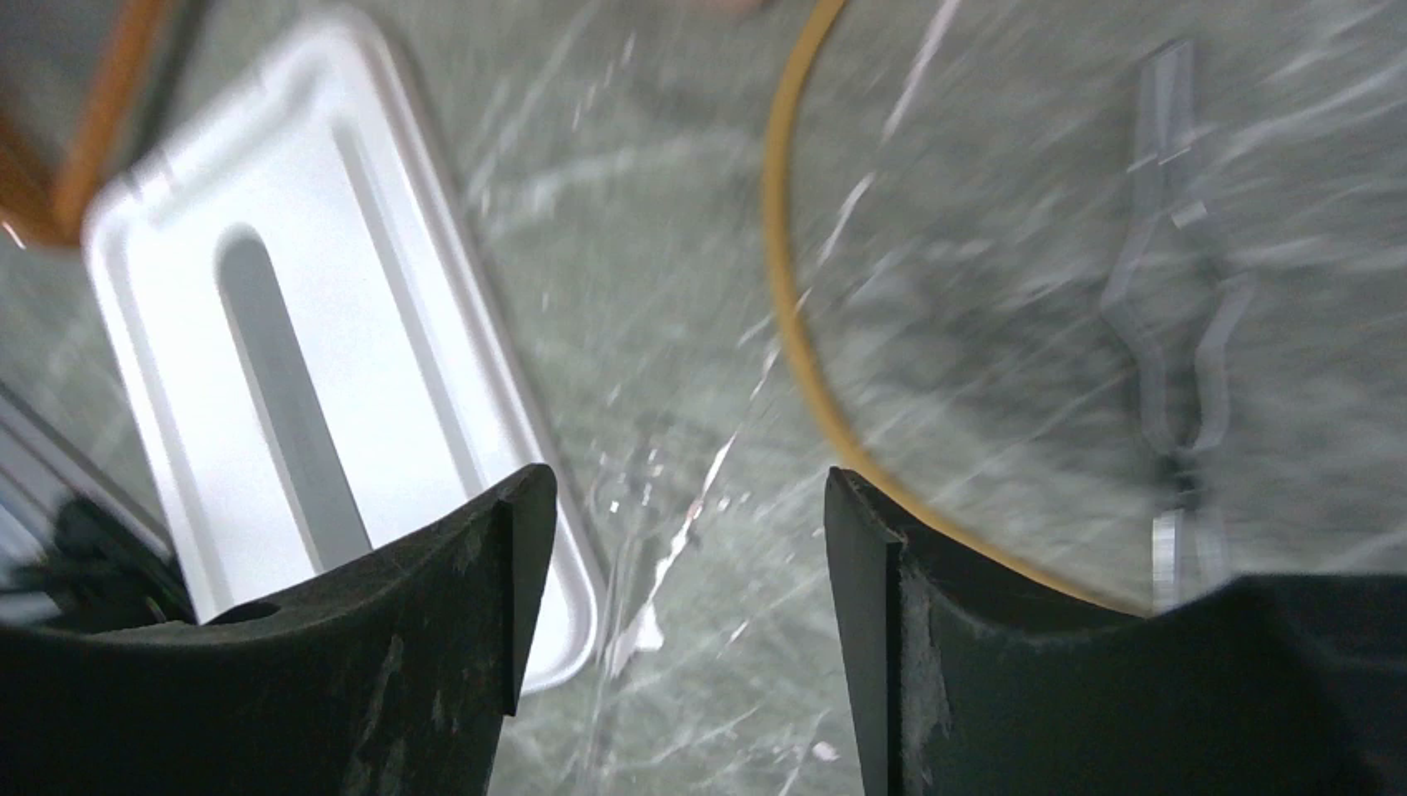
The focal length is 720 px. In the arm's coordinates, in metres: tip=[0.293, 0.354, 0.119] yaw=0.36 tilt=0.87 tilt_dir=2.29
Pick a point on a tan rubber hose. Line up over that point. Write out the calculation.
Tan rubber hose: at (803, 364)
Going straight down, the gripper lands at: (817, 430)
Gap right in the picture ≈ -0.005 m
Gap up in the picture ≈ 0.022 m
Picture right, in the arm's axes = (cos(yaw), sin(yaw)) = (cos(0.36), sin(0.36)) = (0.936, 0.352)
Picture up, in the arm's axes = (-sin(yaw), cos(yaw)) = (-0.352, 0.936)
Move = gap right · picture right + gap up · picture up = -0.005 · (0.936, 0.352) + 0.022 · (-0.352, 0.936) = (-0.012, 0.019) m
Goal = tip + move = (0.293, 0.354) + (-0.012, 0.019) = (0.281, 0.373) m
Length of the move = √((-0.012)² + 0.019²) = 0.022 m
Lined up to begin with (within 0.02 m)? 0.022 ≥ 0.02, so no
